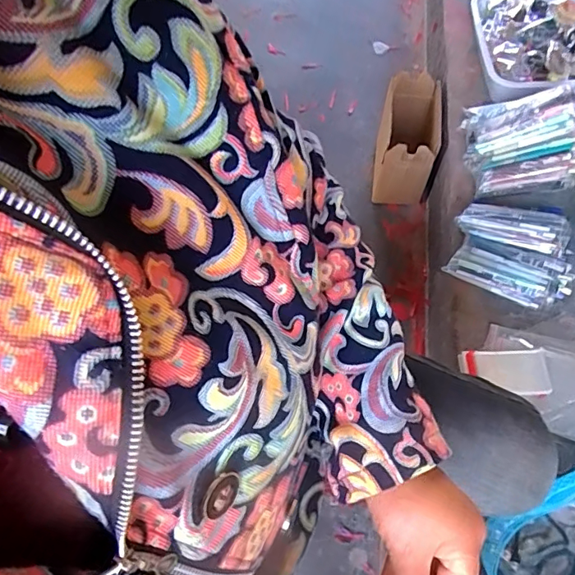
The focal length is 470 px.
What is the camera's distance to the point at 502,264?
0.749 m

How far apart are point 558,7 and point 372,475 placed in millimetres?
1075

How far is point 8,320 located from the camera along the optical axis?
141mm

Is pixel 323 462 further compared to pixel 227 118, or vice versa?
pixel 323 462

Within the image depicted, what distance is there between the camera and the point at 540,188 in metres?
0.813

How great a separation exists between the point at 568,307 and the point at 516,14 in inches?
24.87

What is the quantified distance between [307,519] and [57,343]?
29.2 centimetres

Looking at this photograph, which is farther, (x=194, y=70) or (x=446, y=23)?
(x=446, y=23)

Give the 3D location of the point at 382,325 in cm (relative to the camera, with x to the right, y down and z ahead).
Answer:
(7.0, 2.8, 34.5)

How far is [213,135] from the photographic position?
208 mm

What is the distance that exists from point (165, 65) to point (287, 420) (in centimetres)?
18.4

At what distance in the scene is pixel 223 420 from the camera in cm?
22.5

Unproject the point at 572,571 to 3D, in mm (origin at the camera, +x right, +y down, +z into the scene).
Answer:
(344, 342, 564)

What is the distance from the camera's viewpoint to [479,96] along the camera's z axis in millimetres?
1002

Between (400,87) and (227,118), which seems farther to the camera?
(400,87)

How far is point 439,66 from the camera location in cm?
110.9

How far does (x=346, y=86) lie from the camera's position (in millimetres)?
1360

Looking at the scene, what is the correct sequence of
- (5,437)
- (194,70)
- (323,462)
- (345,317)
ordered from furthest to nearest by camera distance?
1. (323,462)
2. (345,317)
3. (194,70)
4. (5,437)

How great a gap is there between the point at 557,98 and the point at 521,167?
11.5 cm

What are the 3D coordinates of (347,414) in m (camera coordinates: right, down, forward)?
(0.041, 0.086, 0.319)

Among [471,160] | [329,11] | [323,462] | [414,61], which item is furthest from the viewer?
[329,11]

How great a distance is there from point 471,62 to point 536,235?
488 millimetres

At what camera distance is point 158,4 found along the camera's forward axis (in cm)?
17.7
